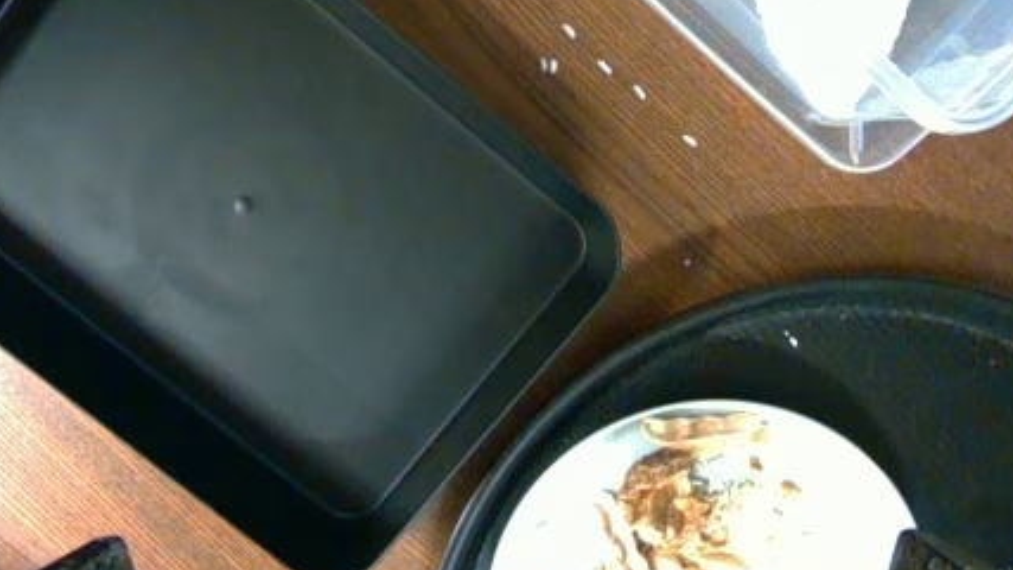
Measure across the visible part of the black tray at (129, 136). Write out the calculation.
Real size ≈ 19.5 cm
Edge pixels: (57, 384), (351, 0)
Size in the image = √((351 - 57)² + (384 - 0)²) = 484 px
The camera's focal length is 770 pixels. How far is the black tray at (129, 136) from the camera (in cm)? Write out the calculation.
Distance = focal length × real size / size in the image = 770 × 19.5 / 484 = 31.0 cm
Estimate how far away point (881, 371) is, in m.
0.329
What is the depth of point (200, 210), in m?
0.326
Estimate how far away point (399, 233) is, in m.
0.326
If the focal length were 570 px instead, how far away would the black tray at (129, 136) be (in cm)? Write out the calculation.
Distance = focal length × real size / size in the image = 570 × 19.5 / 484 = 23.0 cm
